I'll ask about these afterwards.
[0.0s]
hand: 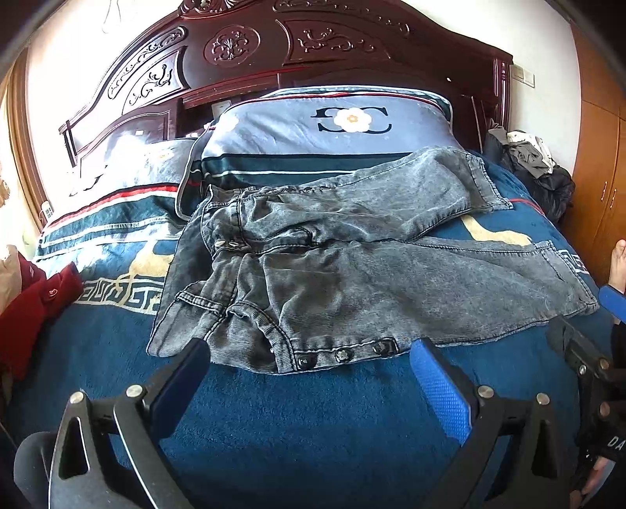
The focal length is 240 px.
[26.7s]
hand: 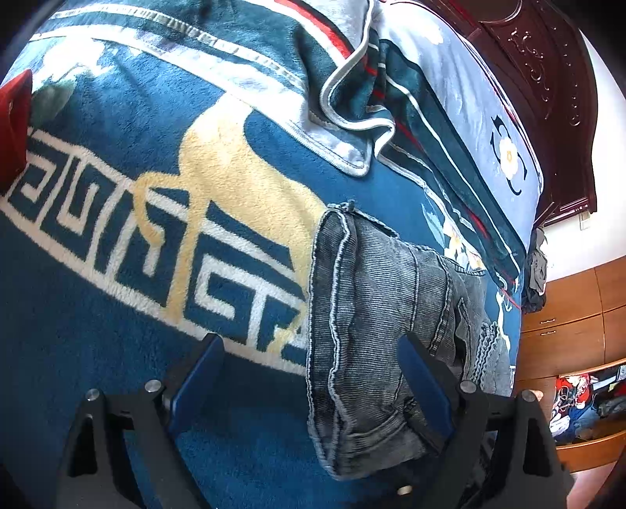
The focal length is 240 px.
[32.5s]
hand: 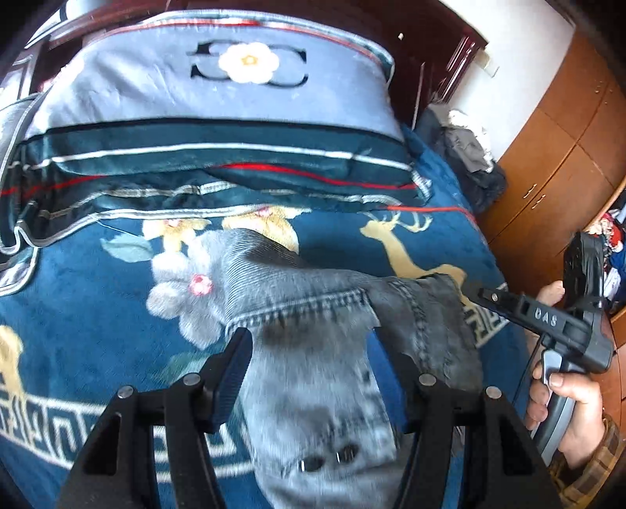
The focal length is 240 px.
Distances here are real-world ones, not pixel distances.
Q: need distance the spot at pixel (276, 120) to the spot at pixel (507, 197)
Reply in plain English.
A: 57.6 in
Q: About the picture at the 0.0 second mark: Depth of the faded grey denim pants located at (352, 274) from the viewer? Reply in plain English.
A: Maybe 11.4 in.
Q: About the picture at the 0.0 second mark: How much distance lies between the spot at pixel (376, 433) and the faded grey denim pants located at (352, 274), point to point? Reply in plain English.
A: ~7.3 in
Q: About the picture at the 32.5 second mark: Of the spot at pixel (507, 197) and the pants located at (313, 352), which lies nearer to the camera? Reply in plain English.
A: The pants located at (313, 352), by the look of it.
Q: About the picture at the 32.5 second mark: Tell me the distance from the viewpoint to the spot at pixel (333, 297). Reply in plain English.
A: It's roughly 6.4 in from the lens.
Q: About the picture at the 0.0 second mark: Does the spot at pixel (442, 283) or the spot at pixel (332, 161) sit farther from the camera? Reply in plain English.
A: Looks like the spot at pixel (332, 161).
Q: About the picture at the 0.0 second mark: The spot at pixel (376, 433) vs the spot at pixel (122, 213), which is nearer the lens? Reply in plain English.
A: The spot at pixel (376, 433).
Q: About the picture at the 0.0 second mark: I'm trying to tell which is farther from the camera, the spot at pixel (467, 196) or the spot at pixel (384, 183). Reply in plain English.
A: My answer is the spot at pixel (384, 183).
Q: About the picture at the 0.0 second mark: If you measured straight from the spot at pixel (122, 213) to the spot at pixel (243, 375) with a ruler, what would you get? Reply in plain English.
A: Estimated: 18.3 in.
